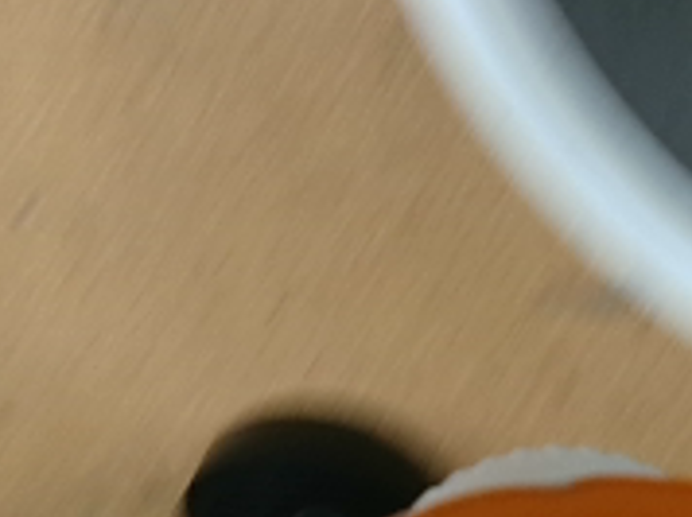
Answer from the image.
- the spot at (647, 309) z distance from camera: 17.4 inches
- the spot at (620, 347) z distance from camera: 17.8 inches
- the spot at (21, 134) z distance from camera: 18.5 inches
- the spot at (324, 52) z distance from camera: 16.5 inches
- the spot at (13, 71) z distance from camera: 18.0 inches
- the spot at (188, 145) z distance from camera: 17.9 inches
